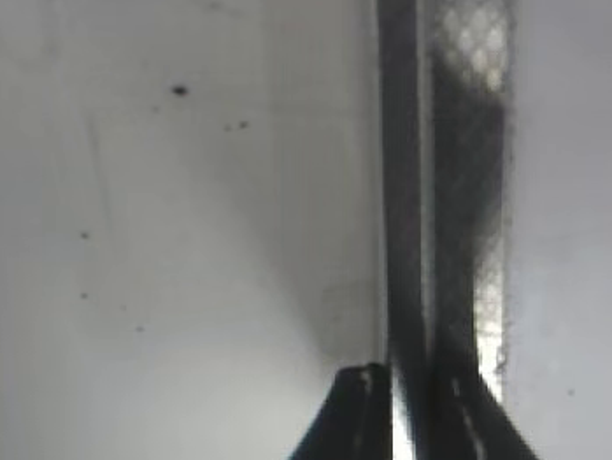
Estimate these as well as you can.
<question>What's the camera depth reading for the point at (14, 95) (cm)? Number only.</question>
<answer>11.5</answer>
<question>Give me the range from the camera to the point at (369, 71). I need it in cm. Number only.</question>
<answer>11.4</answer>
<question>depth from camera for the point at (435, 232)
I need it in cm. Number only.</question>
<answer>12.0</answer>
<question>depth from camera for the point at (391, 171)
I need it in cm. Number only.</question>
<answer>11.8</answer>
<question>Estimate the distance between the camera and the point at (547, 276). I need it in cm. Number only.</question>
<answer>12.2</answer>
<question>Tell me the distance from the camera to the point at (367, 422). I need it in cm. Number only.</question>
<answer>9.9</answer>
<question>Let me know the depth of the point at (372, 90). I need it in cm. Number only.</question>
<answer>11.5</answer>
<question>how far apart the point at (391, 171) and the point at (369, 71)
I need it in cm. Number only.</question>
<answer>1.4</answer>
